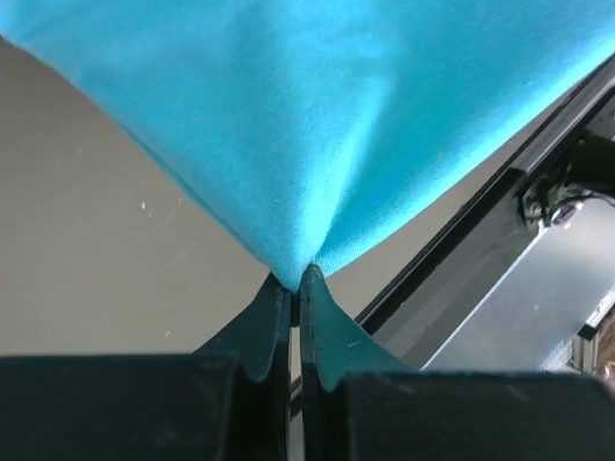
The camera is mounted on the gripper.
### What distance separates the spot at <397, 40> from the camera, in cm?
Approximately 15.2 centimeters.

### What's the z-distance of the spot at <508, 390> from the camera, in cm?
Approximately 3.3 centimeters.

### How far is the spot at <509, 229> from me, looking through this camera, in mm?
Approximately 523 millimeters.

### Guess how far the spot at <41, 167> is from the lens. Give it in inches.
Approximately 8.2 inches.

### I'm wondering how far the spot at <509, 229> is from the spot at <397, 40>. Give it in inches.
Approximately 16.7 inches.

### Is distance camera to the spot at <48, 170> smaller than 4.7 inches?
No.

